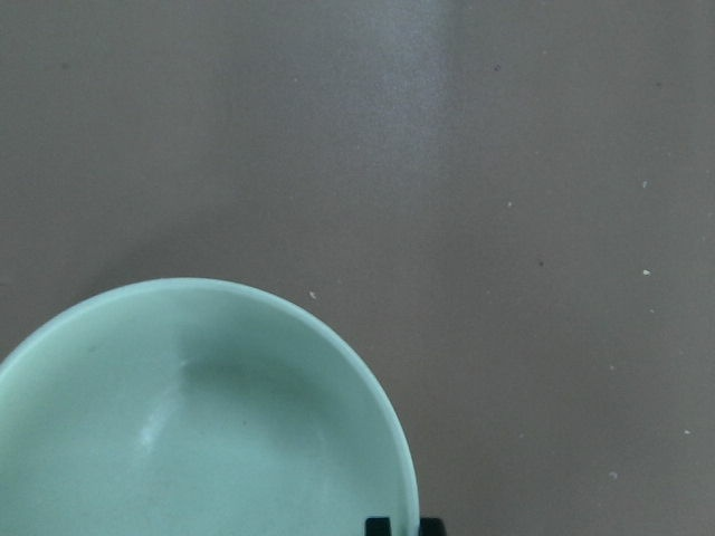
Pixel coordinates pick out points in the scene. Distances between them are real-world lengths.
**Question:** how far is it the point at (x=671, y=225) to the point at (x=501, y=323)
**Answer:** 8.3 centimeters.

**Question:** Compute the depth of the point at (x=650, y=66) in camera coordinates.
**Answer:** 22.1 centimeters.

**Question:** Which lies at the greater depth: the point at (x=85, y=389) or the point at (x=430, y=139)?
**Answer:** The point at (x=430, y=139).

**Question:** What distance is the point at (x=543, y=121) from the camera at?
**Answer:** 21.8 centimeters.

**Question:** Give the depth of the point at (x=476, y=41) relative to the camera.
**Answer:** 22.2 centimeters.

**Question:** Give me the depth of the point at (x=671, y=225).
**Answer:** 21.3 centimeters.

